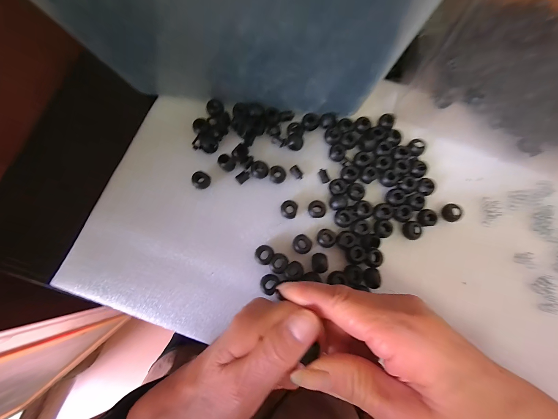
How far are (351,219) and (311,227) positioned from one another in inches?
1.64

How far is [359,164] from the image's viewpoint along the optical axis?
25.5 cm

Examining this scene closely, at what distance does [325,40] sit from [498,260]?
0.271 meters

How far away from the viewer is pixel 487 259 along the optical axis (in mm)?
243

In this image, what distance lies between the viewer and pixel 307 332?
13.9 cm

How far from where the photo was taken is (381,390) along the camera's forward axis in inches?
4.93

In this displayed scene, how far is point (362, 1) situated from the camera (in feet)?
0.539

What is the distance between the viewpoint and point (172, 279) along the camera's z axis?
23.8cm

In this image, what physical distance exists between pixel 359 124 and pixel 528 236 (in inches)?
8.51

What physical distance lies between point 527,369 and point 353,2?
35.2 centimetres

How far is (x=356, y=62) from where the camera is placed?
19.7 cm

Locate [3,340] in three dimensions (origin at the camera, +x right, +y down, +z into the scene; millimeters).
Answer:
(-550, 262, 472)

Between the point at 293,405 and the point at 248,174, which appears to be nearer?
the point at 248,174

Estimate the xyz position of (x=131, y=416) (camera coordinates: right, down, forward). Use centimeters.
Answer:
(-11.3, 15.8, 18.0)

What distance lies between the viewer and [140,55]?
0.876 feet

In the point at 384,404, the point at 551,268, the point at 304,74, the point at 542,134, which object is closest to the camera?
the point at 384,404

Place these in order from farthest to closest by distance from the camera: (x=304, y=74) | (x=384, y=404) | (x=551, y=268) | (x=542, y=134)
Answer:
(x=542, y=134) → (x=551, y=268) → (x=304, y=74) → (x=384, y=404)

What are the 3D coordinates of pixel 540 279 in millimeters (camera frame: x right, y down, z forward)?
(268, 72, 242)

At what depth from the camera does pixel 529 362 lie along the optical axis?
22.4 cm

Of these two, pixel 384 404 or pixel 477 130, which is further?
pixel 477 130

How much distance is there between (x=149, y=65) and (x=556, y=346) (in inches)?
20.64

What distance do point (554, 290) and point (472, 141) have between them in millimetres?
172
